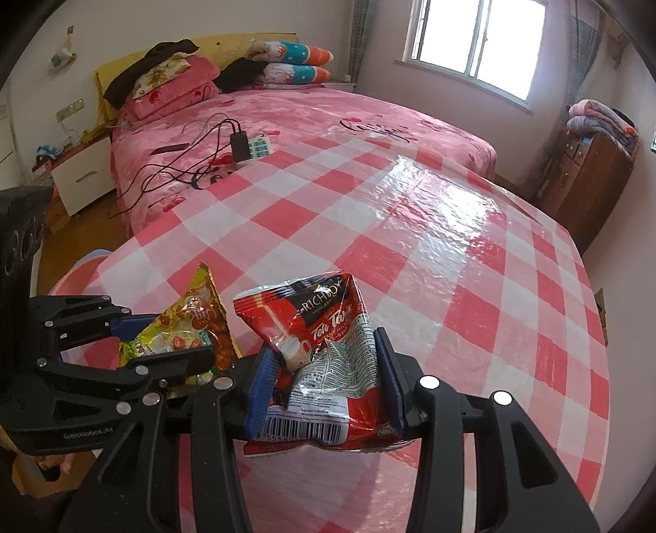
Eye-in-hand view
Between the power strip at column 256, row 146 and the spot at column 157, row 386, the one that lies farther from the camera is the power strip at column 256, row 146.
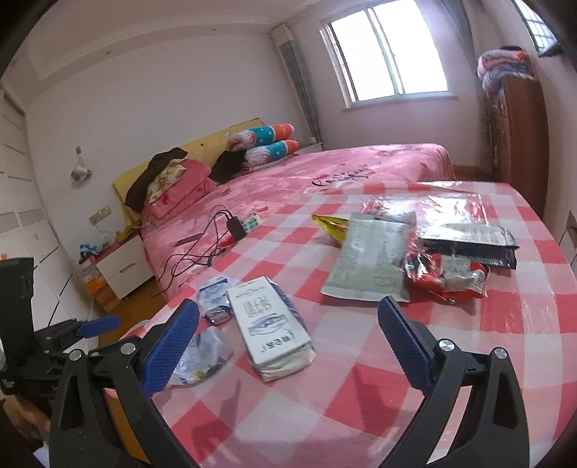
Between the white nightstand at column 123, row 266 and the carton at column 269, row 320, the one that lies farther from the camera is the white nightstand.
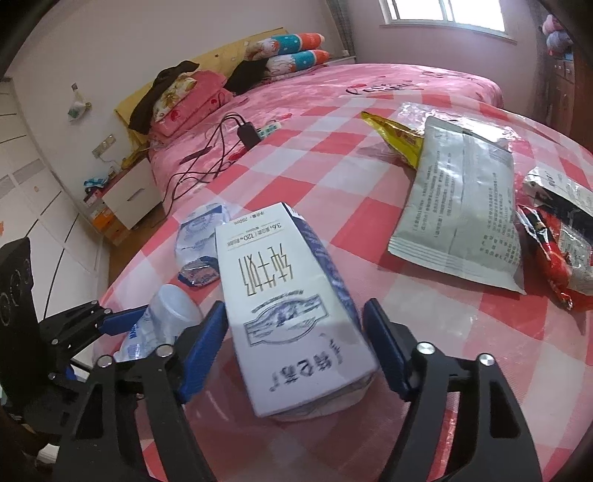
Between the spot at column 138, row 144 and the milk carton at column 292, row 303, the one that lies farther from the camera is the spot at column 138, row 144.
